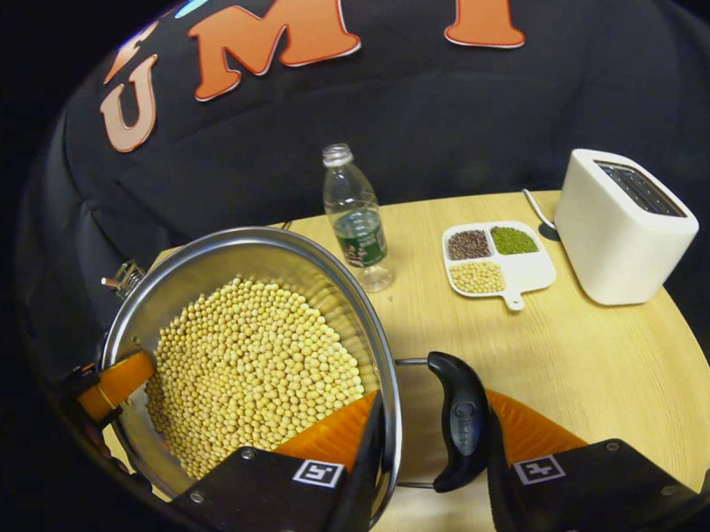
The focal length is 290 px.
- I need to know which is nearer the camera, the spot at (x=226, y=409) or the spot at (x=636, y=124).
- the spot at (x=226, y=409)
- Looking at this photo, what's the depth of the spot at (x=530, y=366) (centimetres)?
- 25.4 cm
- Could you check which is nearer to the camera, the spot at (x=322, y=454) or the spot at (x=270, y=165)?
- the spot at (x=322, y=454)
- From where this photo was taken, how far away is the spot at (x=186, y=258) (centimetres)?
- 23.0 cm
- Estimate the true distance between the spot at (x=530, y=366) and the spot at (x=226, y=409). In centimetres, please.
- 31.3 cm
- What's the camera depth reading for the spot at (x=281, y=122) (centimetres)?
- 46.9 cm
- Quick check: how far is the spot at (x=322, y=454) from the spot at (x=281, y=122) (centimetres)?
- 56.6 cm
